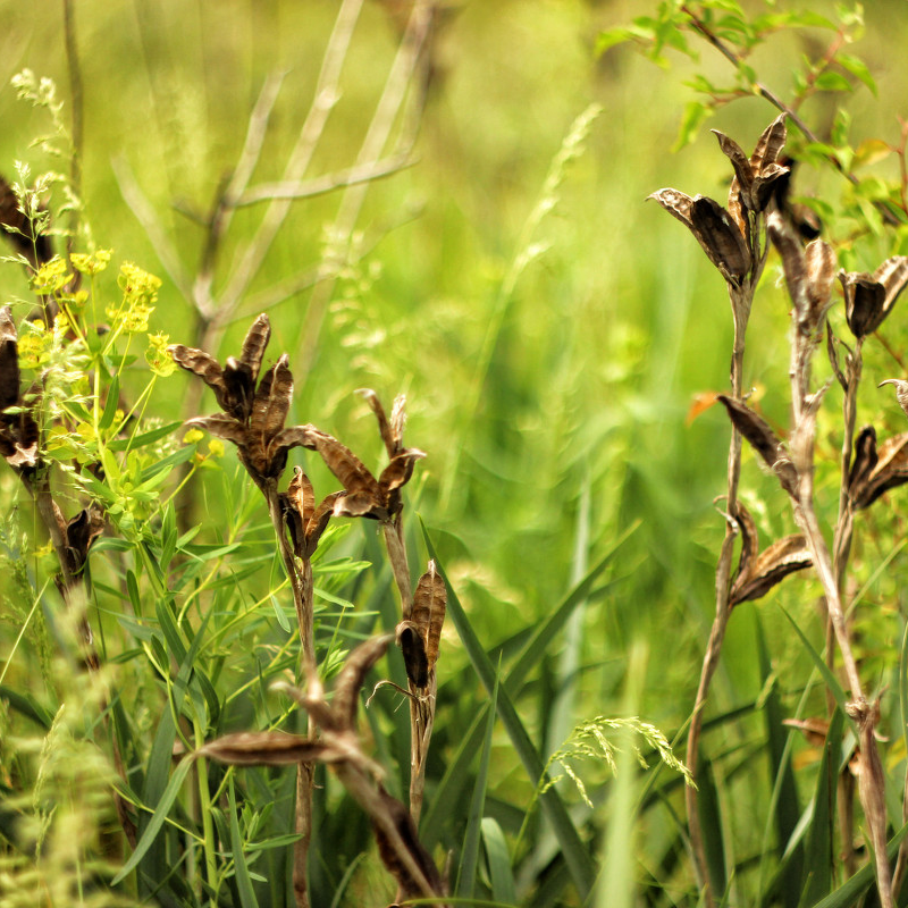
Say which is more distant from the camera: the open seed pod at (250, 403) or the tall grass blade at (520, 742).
The tall grass blade.
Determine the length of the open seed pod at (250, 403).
52 millimeters.
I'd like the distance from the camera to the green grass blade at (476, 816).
410 millimeters.
